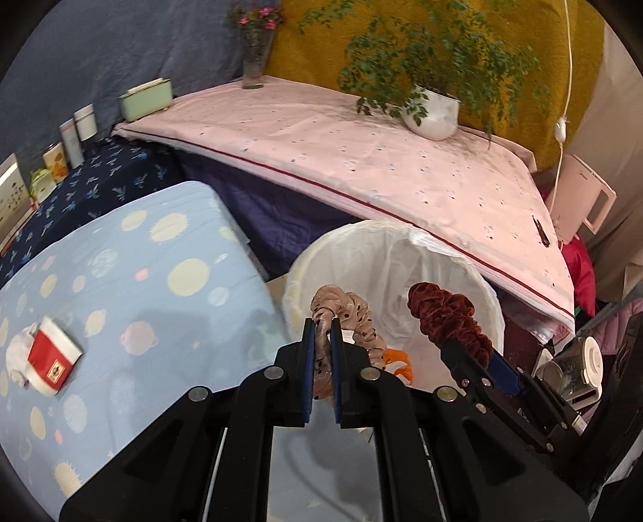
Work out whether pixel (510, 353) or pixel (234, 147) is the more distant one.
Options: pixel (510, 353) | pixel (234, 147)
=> pixel (510, 353)
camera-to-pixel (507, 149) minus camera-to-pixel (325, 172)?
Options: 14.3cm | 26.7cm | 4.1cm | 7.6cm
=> 26.7cm
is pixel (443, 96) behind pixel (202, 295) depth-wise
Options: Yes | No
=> Yes
